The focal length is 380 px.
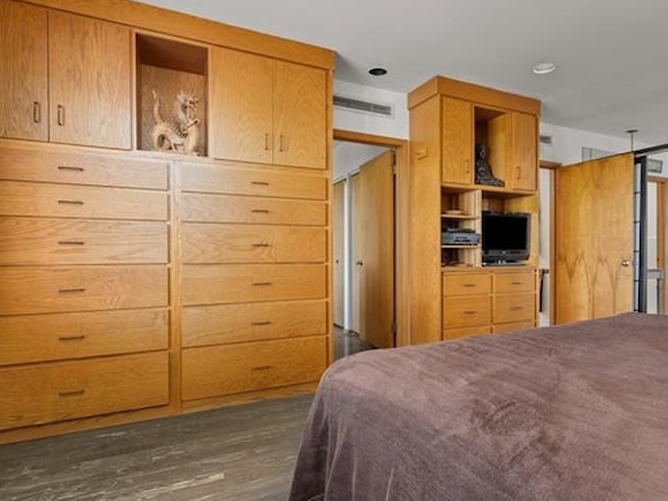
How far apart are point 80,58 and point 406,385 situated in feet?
8.80

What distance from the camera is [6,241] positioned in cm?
228

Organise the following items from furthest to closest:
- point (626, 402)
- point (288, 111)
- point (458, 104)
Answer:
point (458, 104) → point (288, 111) → point (626, 402)

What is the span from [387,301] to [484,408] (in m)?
3.18

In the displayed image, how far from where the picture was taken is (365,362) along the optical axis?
4.17 ft

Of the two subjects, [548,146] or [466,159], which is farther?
[548,146]

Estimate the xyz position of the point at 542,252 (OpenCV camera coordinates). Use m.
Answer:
(2.61, 0.03, 4.59)

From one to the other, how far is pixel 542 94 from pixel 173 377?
4041 millimetres

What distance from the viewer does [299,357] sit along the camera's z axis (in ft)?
9.45

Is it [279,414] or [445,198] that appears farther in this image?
[445,198]

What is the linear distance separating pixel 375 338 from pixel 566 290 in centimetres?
239

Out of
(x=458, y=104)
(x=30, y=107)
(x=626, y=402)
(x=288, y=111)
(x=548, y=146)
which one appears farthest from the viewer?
(x=548, y=146)

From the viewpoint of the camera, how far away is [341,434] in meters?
1.12

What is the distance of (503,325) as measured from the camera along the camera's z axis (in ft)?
11.8

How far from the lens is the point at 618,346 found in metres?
1.41

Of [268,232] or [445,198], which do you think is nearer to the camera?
[268,232]

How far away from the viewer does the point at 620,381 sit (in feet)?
3.36

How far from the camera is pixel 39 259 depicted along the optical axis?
7.67 feet

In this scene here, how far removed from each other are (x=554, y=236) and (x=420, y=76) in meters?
2.67

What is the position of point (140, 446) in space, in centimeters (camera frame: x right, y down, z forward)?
(-105, 108, 217)

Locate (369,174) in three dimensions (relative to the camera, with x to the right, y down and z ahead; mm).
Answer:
(436, -885, 4507)

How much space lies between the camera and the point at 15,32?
2.36 m

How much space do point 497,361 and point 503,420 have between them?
461 mm
